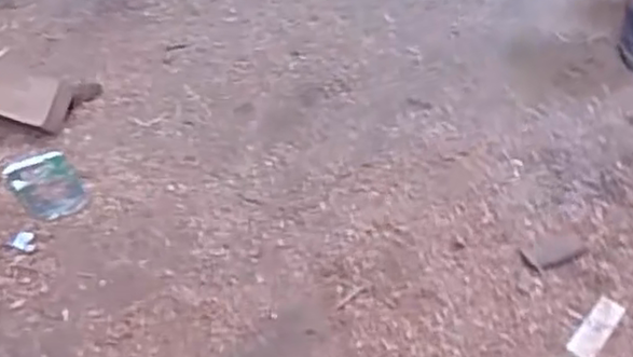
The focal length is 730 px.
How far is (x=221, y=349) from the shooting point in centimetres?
72.7

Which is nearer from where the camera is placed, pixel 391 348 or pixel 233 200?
pixel 391 348

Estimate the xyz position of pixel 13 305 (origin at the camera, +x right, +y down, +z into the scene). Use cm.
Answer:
(-32.0, 13.4, 77.9)

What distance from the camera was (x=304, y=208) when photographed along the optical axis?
0.88 metres

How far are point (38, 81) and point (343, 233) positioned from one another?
1.575 feet

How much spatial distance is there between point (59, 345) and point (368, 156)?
432mm

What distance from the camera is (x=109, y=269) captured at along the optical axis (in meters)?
0.81

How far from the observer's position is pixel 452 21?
1.27 m

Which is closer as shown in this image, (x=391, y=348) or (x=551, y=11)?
(x=391, y=348)

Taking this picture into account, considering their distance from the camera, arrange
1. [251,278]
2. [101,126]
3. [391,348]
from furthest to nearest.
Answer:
[101,126]
[251,278]
[391,348]

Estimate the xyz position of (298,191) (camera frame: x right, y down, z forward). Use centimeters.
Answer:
(-2.3, 1.6, 90.1)

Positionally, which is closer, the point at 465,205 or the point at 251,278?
the point at 251,278

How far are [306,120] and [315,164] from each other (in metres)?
0.11

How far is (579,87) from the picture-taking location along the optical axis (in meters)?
1.09

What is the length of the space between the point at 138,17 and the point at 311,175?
53.6 cm

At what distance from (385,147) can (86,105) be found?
441 mm

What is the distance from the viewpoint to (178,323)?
2.474ft

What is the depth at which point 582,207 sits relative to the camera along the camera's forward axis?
0.87 m

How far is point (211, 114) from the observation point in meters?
1.03

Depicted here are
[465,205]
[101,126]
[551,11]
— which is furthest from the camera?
[551,11]

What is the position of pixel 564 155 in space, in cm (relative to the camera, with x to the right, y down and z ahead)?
(32.8, -3.0, 95.5)

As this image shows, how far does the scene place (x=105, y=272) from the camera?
0.81m

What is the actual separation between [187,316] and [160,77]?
49.7 cm
